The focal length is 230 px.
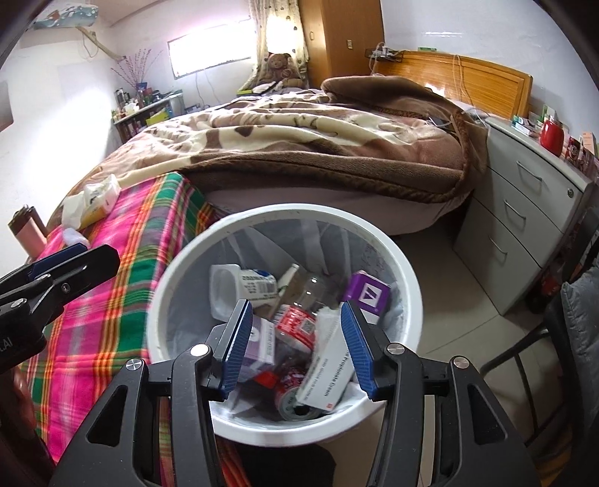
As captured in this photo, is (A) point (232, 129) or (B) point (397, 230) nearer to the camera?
(B) point (397, 230)

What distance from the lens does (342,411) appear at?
11.7 centimetres

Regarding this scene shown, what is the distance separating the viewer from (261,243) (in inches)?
11.14

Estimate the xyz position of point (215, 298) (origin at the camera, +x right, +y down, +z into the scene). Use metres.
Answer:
(-0.088, 0.056, 0.249)

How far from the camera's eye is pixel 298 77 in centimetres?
198.0

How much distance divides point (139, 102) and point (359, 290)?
2.853m

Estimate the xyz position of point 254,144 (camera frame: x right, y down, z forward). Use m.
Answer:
(-0.112, -0.297, 0.607)

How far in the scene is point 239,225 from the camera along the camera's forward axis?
26.3 cm

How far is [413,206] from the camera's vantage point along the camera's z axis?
0.532 m

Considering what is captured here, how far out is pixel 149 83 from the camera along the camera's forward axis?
1.724 m

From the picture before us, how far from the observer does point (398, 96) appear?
0.749 meters

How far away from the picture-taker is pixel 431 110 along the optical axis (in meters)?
0.626

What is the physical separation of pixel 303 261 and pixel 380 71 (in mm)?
1887

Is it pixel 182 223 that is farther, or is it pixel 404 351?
pixel 182 223

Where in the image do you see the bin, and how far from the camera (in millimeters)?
[406,262], 185 millimeters

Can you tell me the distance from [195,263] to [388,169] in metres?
0.452

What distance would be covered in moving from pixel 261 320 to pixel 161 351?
0.103m

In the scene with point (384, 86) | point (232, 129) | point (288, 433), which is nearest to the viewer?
point (288, 433)
